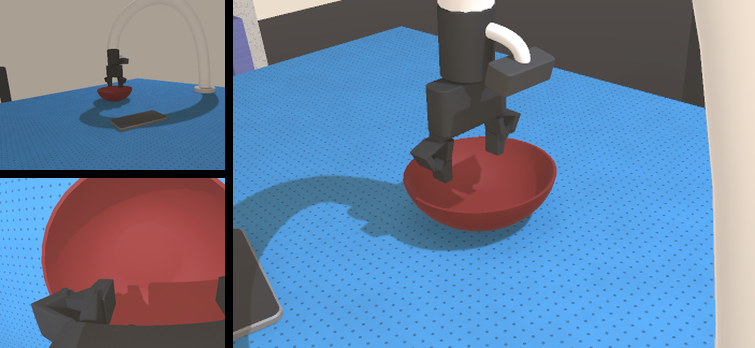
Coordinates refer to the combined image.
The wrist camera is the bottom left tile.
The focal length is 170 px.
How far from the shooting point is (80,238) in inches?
5.71

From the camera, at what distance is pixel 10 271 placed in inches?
7.82

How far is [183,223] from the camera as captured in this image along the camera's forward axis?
13.7 centimetres

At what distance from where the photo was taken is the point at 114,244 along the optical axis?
6.19 inches

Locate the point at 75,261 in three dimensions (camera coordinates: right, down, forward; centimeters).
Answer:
(-3.3, -0.1, 15.1)

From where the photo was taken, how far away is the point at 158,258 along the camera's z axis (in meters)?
0.155

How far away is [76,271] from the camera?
6.07 inches

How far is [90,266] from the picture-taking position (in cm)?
16.1

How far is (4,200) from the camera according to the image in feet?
0.551

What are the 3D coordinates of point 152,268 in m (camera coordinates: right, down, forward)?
(0.037, 0.005, 0.159)
